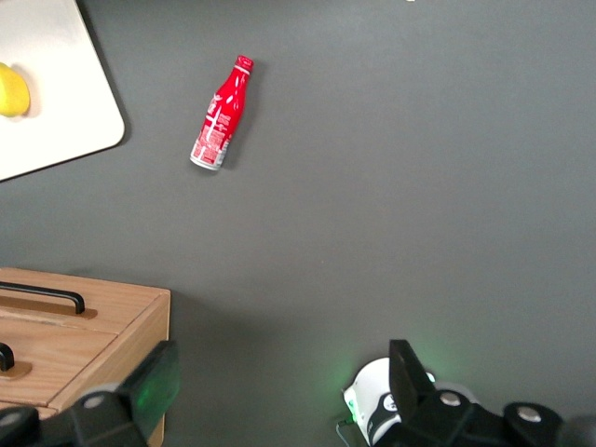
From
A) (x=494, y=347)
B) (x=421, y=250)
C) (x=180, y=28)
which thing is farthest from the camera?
(x=494, y=347)

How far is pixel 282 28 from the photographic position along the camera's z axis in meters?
0.586

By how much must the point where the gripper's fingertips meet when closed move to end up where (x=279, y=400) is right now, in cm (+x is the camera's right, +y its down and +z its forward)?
(-3.7, 31.8, 59.4)

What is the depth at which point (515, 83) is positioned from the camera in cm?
60.3

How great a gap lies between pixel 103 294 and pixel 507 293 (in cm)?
75.4

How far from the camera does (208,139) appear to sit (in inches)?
22.67

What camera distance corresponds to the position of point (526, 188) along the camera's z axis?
2.114 feet

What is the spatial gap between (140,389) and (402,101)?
0.608m

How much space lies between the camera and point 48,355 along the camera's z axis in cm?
47.3

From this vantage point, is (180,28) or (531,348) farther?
(531,348)

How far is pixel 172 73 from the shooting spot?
0.603m

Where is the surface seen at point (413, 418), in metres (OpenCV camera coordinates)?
(0.027, 0.048, 0.087)

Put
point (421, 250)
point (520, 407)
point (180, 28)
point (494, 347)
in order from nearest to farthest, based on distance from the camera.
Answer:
1. point (520, 407)
2. point (180, 28)
3. point (421, 250)
4. point (494, 347)

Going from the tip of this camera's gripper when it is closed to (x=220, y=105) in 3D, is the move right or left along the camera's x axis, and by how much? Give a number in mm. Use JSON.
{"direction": "left", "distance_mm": 119}

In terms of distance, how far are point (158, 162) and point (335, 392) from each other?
1.882 feet

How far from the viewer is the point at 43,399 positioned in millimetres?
404

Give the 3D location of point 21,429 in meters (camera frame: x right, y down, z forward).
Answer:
(-0.069, 0.051, 0.088)

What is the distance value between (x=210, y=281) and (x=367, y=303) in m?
0.305

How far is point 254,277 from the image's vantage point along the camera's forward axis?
0.686 meters

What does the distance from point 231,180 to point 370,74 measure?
29.9 cm

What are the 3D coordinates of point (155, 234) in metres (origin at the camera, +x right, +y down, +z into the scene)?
(-0.273, 0.019, 0.668)

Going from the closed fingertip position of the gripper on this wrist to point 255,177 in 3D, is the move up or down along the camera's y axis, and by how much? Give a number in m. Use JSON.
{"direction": "up", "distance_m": 0.137}

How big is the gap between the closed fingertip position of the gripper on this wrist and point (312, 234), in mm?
513

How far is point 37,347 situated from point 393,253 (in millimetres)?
574

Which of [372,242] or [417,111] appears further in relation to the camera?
[372,242]

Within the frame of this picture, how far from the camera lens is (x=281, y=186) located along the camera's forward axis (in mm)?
646
